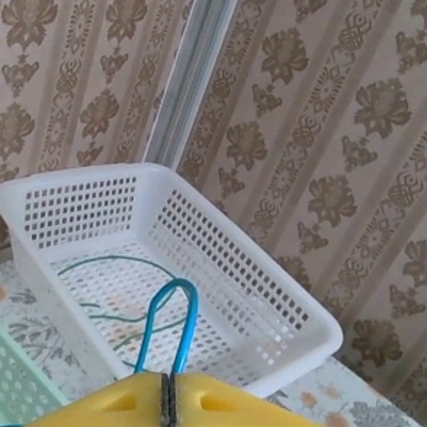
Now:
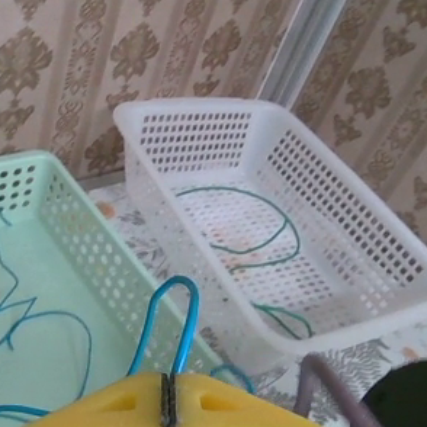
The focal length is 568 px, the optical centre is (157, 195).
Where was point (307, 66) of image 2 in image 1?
[187, 123]
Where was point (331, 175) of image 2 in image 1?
[217, 230]
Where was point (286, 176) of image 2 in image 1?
[177, 234]
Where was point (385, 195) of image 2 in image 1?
[272, 242]
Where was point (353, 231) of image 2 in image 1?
[243, 284]
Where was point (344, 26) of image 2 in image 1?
[217, 85]
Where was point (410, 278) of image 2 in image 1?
[298, 326]
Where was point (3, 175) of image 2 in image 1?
out of view
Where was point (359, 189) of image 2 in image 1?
[244, 243]
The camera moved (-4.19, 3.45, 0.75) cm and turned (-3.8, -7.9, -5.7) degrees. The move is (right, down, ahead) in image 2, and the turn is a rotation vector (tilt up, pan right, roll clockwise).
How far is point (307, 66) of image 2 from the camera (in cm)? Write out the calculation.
Same point in image 1: (187, 123)
Lens distortion: small
With the camera's turn undone = (187, 123) rotated by (3.8, 7.9, 5.7) degrees = (276, 90)
Parallax in x = 276 - 307 = -31 px
Pixels from centre = 276 - 157 = 119 px
Depth = (focal length * move right - pixels from centre * move ahead) / parallax = (568 * (-4.19) - 119 * 0.75) / (-31) = (-2379.92 - 89.25) / (-31) = -2469.17 / (-31) = 79.7 cm
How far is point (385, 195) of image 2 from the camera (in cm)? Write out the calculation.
Same point in image 1: (272, 242)
Lens distortion: small
With the camera's turn undone = (272, 242) rotated by (3.8, 7.9, 5.7) degrees = (352, 221)
Parallax in x = 352 - 385 = -33 px
Pixels from centre = 352 - 157 = 195 px
Depth = (focal length * move right - pixels from centre * move ahead) / parallax = (568 * (-4.19) - 195 * 0.75) / (-33) = (-2379.92 - 146.25) / (-33) = -2526.17 / (-33) = 76.6 cm
